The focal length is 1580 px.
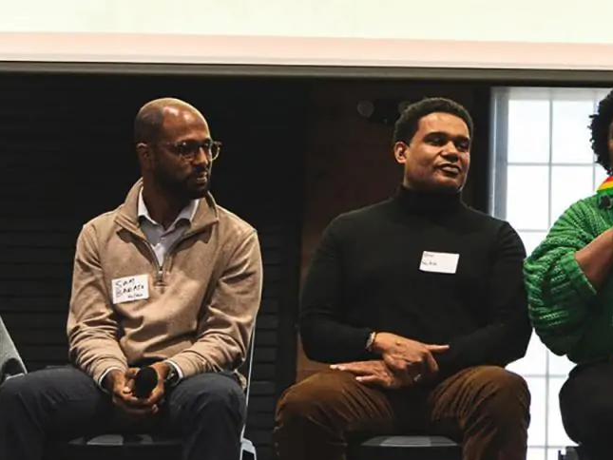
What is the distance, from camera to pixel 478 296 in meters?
2.73

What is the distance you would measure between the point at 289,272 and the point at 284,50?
1.72 metres

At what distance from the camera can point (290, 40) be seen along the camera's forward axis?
3.22 m

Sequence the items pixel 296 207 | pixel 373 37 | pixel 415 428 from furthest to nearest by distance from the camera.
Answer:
pixel 296 207
pixel 373 37
pixel 415 428

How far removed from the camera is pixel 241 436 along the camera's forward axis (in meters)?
2.66

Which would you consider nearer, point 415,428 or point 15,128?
point 415,428

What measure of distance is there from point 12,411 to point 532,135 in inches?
109

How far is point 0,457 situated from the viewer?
2606 millimetres

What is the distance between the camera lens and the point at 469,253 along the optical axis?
2742 millimetres

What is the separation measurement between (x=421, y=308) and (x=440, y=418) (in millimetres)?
248

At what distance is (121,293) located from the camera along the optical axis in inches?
113

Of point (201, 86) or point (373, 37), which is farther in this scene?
point (201, 86)

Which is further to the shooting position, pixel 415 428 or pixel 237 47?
pixel 237 47

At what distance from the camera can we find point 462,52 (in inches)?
124

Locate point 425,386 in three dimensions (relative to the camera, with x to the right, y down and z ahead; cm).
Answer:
(19, 25, 256)

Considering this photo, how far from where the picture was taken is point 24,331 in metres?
4.85

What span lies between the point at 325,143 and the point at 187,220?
7.15 feet

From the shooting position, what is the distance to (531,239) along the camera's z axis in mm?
5002

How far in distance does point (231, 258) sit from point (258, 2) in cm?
61

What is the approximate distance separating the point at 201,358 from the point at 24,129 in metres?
2.43

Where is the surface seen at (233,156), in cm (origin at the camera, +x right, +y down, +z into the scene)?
(-21, -22, 493)

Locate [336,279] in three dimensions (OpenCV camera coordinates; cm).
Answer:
(5, 9, 275)

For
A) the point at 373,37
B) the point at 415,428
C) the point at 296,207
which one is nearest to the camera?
the point at 415,428
